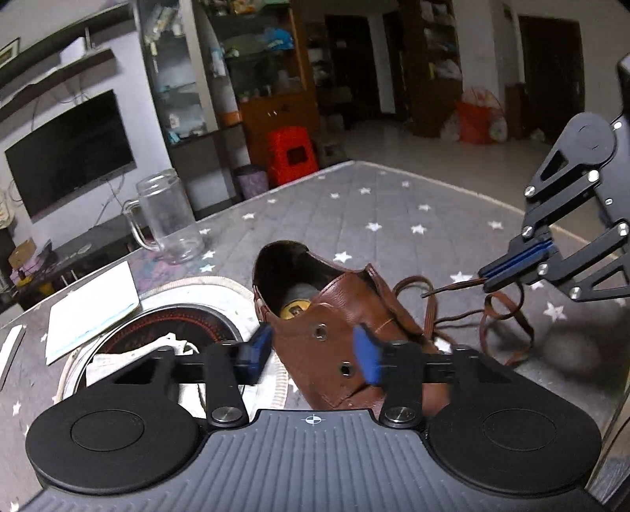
Pixel (280, 311) lies at roughly 0.9 feet from the camera.
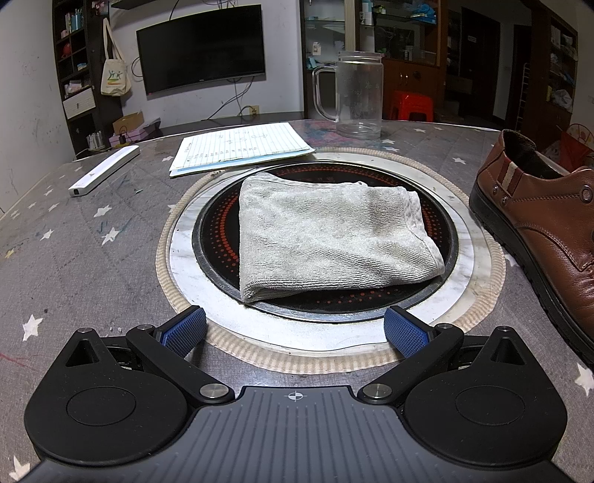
Pixel (300, 319) lies at roughly 0.5 feet from the camera.
